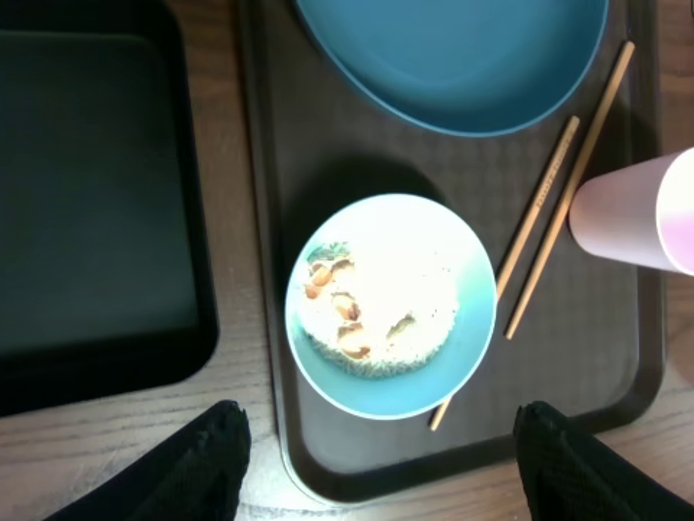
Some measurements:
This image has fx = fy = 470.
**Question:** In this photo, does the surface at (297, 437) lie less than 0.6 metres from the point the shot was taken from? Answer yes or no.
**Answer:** yes

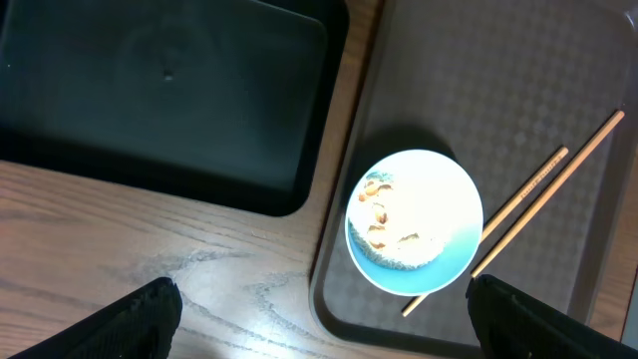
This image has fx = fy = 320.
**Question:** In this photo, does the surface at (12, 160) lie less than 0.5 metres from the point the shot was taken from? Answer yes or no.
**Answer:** yes

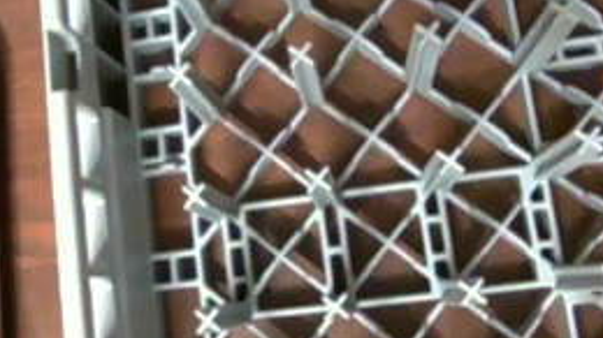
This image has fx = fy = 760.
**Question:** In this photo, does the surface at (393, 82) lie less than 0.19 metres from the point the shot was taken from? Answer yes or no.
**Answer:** no

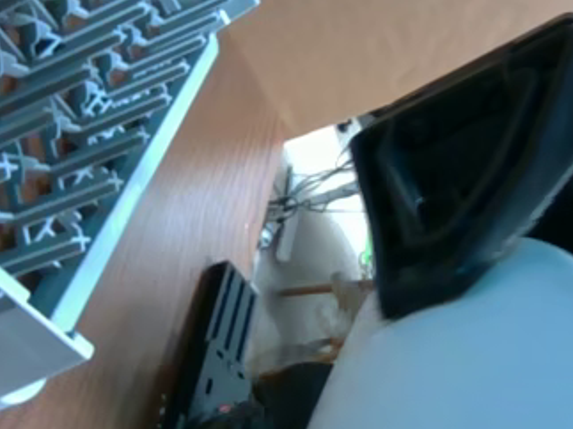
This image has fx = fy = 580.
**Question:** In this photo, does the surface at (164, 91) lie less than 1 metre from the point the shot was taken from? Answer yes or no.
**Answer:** yes

